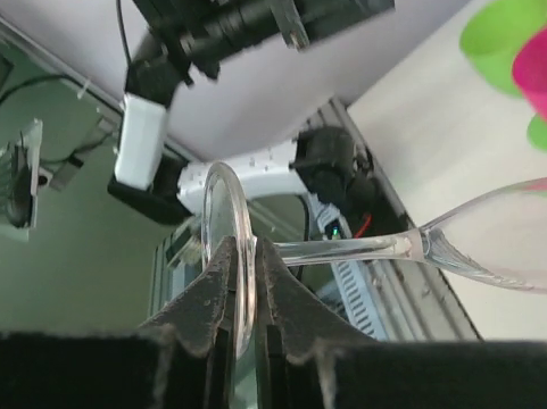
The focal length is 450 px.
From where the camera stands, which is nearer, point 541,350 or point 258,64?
point 541,350

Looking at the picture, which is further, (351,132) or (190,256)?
(190,256)

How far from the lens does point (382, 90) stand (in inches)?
30.88

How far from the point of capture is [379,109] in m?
0.76

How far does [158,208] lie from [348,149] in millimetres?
290

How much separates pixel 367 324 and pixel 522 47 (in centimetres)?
34.5

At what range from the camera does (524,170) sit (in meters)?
0.51

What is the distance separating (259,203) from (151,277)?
1.254ft

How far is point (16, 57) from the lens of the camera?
708mm

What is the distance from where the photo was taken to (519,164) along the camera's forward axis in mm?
523

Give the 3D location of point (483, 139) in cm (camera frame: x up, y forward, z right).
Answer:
(8.4, 57.7, 26.9)

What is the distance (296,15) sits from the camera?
1.270 feet

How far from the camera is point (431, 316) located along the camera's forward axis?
1.654ft

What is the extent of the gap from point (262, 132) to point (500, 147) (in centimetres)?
49.1

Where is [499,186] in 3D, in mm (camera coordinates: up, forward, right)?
(21, 527, 263)

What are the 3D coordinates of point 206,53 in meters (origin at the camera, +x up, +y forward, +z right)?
(0.158, 0.458, -0.070)

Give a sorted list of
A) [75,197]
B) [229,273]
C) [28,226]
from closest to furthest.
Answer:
[229,273] → [28,226] → [75,197]

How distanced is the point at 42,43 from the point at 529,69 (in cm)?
70.1

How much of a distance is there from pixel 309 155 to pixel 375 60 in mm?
389

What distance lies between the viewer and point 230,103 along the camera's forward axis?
878mm

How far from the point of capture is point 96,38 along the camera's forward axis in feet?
2.35

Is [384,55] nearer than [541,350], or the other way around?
[541,350]

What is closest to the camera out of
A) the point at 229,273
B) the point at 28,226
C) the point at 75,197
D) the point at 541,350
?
the point at 541,350
